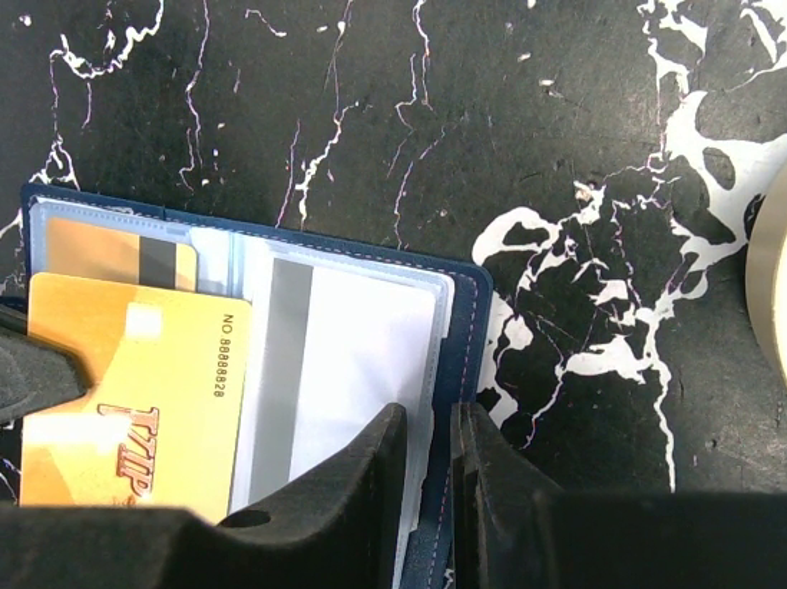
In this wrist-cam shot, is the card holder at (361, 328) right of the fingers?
no
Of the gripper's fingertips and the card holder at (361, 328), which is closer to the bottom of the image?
the gripper's fingertips
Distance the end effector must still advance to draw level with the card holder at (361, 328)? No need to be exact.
0.02 m
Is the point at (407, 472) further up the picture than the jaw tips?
no
